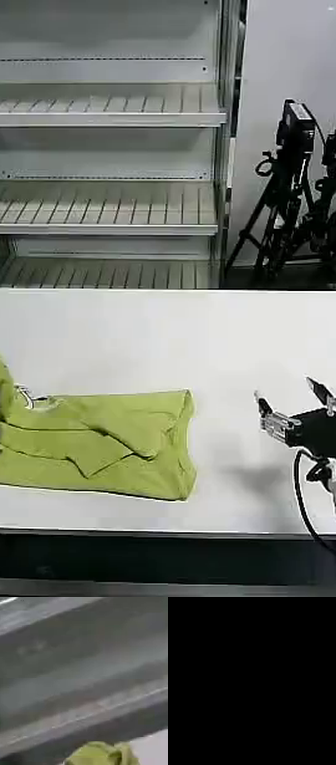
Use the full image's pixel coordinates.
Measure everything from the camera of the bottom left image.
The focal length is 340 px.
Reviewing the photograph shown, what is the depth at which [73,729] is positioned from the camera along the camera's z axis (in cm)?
110.1

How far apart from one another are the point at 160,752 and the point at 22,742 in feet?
2.099

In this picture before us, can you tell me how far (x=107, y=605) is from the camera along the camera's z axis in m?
1.385

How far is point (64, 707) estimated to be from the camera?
1.291 m

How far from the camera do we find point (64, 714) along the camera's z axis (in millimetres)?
1201

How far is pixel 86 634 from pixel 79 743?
459mm

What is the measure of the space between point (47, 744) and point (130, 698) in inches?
20.29

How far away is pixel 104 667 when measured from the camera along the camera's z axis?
143.2cm

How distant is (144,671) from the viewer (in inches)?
53.94

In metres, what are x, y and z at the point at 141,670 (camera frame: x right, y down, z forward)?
(0.237, -0.042, 1.403)

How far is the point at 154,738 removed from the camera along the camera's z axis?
0.615 metres

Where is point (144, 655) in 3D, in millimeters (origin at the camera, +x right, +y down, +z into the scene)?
(252, -102, 1420)

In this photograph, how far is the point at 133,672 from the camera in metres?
1.407

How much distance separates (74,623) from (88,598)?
0.373 metres

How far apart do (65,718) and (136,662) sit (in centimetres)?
43.6

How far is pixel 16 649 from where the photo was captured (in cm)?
141.7

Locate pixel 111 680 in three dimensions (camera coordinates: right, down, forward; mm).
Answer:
(115, 1, 1407)

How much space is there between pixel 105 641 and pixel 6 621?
47.5 centimetres
